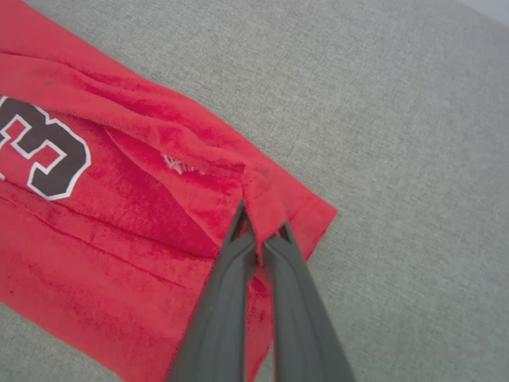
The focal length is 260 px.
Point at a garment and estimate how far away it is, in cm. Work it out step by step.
Location: (80, 203)
Endpoints: (4, 303), (146, 80)
Apparent size = sqrt((146 - 4)^2 + (303 - 80)^2) = 264 px
Actual size: about 15.7 cm
Distance = focal length * actual size / apparent size = 260 * 15.7 / 264 = 15.5 cm
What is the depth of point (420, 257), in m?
0.163
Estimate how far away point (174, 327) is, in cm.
14.1
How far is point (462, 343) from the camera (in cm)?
15.3
